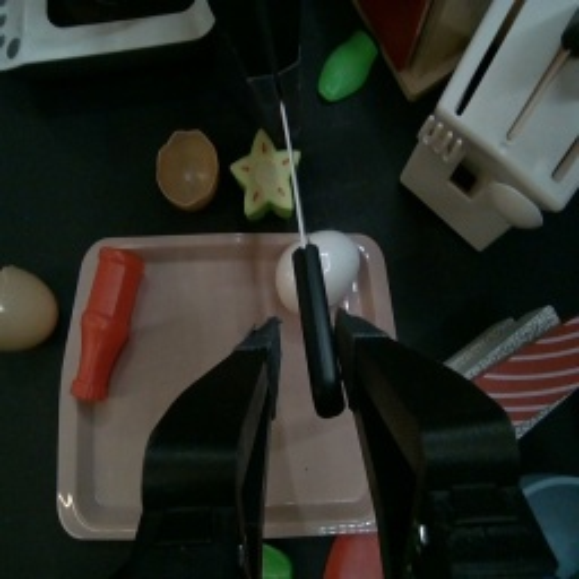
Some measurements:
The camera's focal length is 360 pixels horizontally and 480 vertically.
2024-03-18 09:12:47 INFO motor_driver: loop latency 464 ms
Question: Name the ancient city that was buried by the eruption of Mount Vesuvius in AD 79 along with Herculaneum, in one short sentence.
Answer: The city was Pompeii.

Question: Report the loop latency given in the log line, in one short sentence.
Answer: The loop latency is 464 ms.

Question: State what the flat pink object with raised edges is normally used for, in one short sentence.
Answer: A tray is normally used for carrying or serving food and other items.

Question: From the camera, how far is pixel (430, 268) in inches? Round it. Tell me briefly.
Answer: Depth: 10 inches.

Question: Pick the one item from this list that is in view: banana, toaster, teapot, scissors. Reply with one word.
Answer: Toaster

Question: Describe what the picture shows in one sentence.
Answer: A black two-fingered gripper is over a pink tray on a dark surface, near a thin tool with a black handle, with a red bottle-shaped toy, a white egg-like object, a star-shaped fruit slice and a white toy toaster around it.

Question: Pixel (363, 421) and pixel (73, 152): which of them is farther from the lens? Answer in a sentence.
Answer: The more distant is pixel (73, 152).

